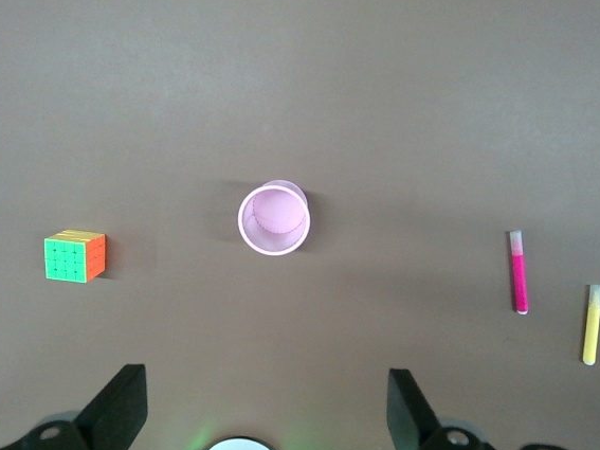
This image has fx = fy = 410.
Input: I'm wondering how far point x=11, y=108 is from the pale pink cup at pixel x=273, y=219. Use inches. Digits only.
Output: 16.4
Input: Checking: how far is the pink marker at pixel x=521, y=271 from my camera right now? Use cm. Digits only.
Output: 61.3
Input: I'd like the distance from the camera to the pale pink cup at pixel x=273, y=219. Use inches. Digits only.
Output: 24.0
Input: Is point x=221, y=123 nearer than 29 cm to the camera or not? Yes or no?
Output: No
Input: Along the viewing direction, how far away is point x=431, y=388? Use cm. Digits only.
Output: 66.7
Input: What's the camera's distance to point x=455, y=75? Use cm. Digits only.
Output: 56.6
